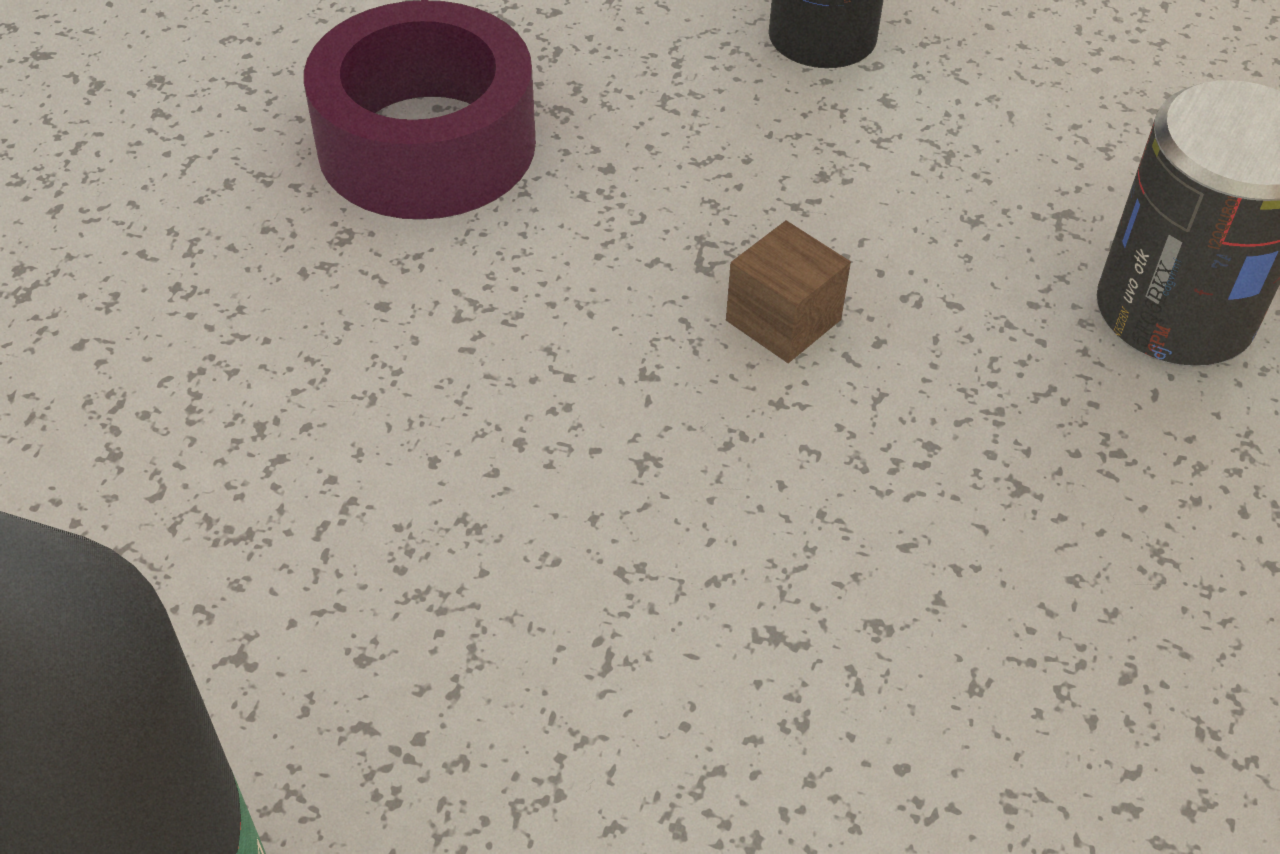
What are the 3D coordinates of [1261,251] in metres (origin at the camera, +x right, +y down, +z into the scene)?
(0.259, -0.073, 0.654)

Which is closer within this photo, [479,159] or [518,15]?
[479,159]

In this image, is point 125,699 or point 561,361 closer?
point 125,699

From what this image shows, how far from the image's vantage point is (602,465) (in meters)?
0.675

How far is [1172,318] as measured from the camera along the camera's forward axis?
69.1 cm

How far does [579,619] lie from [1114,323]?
287 millimetres

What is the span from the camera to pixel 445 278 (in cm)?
74.4

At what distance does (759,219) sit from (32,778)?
0.523 metres

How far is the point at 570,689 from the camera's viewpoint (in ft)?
1.987

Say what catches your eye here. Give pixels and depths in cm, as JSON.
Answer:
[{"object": "can", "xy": [1199, 228], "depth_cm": 65.1}]

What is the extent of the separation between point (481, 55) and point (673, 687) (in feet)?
1.162

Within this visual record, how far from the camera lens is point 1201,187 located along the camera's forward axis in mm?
637

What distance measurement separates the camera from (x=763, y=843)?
0.567 m

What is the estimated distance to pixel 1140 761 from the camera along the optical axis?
1.934ft

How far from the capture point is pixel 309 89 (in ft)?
2.480

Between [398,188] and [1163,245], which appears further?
[398,188]

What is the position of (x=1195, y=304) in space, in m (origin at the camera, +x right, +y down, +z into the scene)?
(0.241, -0.053, 0.680)

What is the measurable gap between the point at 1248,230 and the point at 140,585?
0.479 m
